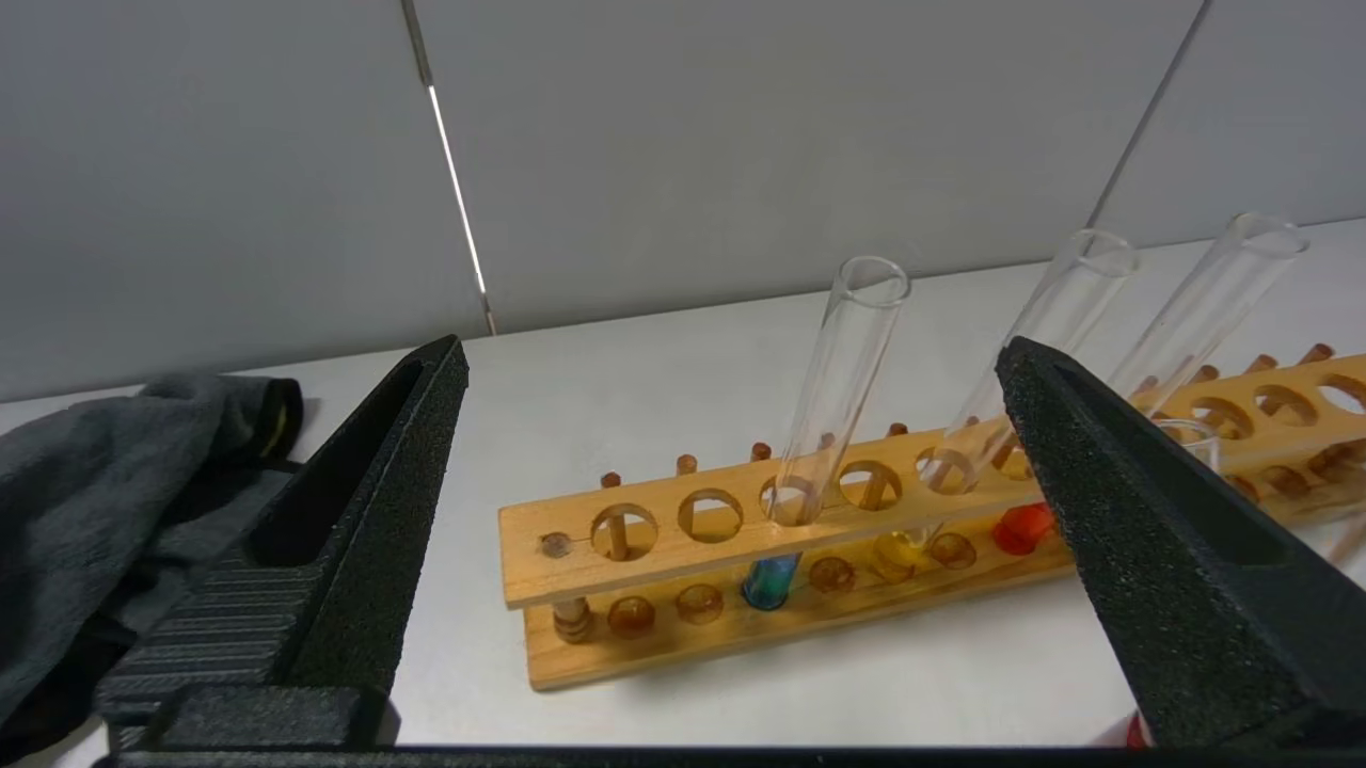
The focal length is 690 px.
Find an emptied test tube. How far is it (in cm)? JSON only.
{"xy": [1259, 246], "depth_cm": 17.8}
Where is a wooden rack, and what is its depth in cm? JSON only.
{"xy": [619, 545], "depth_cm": 23.9}
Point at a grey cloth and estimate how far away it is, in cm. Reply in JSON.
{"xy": [115, 513], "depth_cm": 28.1}
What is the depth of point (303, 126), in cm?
32.3
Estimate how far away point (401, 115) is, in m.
0.328
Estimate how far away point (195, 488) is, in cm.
31.5
